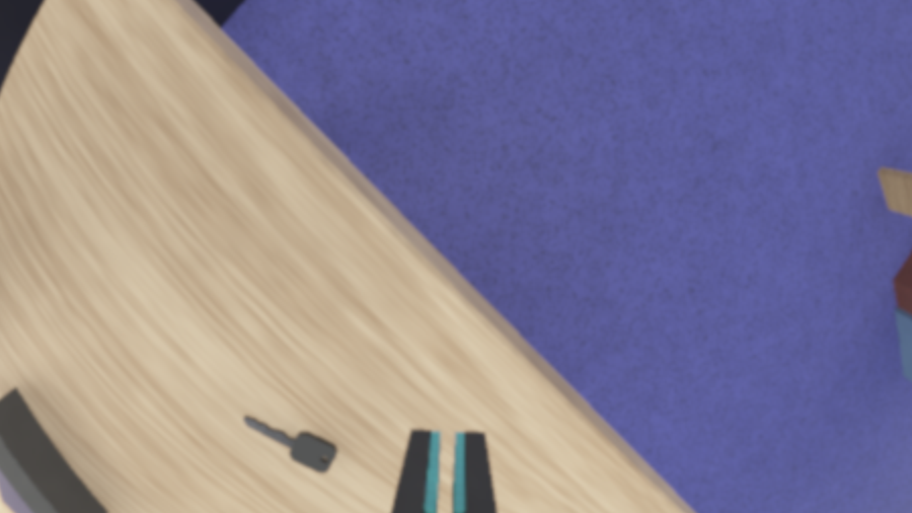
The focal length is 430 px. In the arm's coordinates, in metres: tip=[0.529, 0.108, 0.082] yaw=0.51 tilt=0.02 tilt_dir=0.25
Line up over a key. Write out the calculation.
Key: pixel (300, 445)
Going straight down, the gripper lands at: (448, 347)
Offset right in the picture ≈ -0.070 m
Offset up in the picture ≈ -0.058 m
Picture right, in the arm's axes = (cos(yaw), sin(yaw)) = (cos(0.51), sin(0.51)) = (0.873, 0.488)
Picture up, in the arm's axes = (-sin(yaw), cos(yaw)) = (-0.488, 0.873)
Move = offset right × picture right + offset up × picture up = -0.070 × (0.873, 0.488) + (-0.058) × (-0.488, 0.873) = (-0.033, -0.085) m
New position = tip + move = (0.529, 0.108) + (-0.033, -0.085) = (0.496, 0.023) m
Distance to move = √((-0.033)² + (-0.085)²) = 0.091 m
Lined up to begin with (within 0.02 m)? 0.091 ≥ 0.02, so no
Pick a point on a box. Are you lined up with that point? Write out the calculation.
Box: pixel (37, 469)
Going straight down, the gripper lands at: (448, 347)
Offset right in the picture ≈ -0.290 m
Offset up in the picture ≈ -0.123 m
Picture right, in the arm's axes = (cos(yaw), sin(yaw)) = (cos(0.51), sin(0.51)) = (0.873, 0.488)
Picture up, in the arm's axes = (-sin(yaw), cos(yaw)) = (-0.488, 0.873)
Move = offset right × picture right + offset up × picture up = -0.290 × (0.873, 0.488) + (-0.123) × (-0.488, 0.873) = (-0.193, -0.249) m
New position = tip + move = (0.529, 0.108) + (-0.193, -0.249) = (0.336, -0.141) m
Distance to move = √((-0.193)² + (-0.249)²) = 0.315 m
Lined up (within 0.02 m)? 0.315 ≥ 0.02, so no
